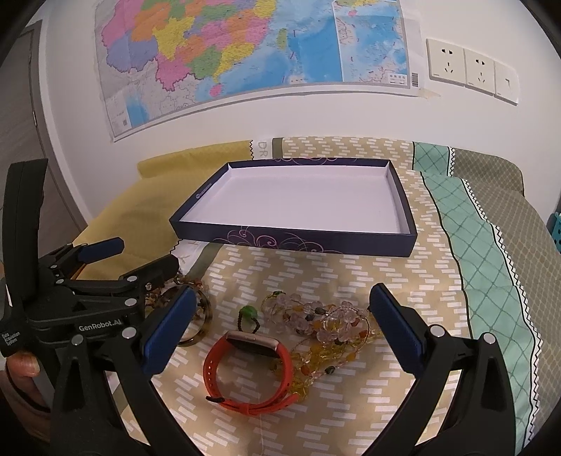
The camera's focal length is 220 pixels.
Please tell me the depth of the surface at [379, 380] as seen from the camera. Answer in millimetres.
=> The camera is 114 millimetres from the surface at [379, 380].
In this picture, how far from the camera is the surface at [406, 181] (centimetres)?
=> Approximately 31.1 centimetres.
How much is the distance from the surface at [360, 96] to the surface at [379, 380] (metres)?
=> It's about 0.435 metres.
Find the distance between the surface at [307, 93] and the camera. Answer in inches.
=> It's about 14.5 inches away.
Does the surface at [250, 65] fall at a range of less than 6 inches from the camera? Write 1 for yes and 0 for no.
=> 0
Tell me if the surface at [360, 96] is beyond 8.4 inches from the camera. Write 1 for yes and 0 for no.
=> 1
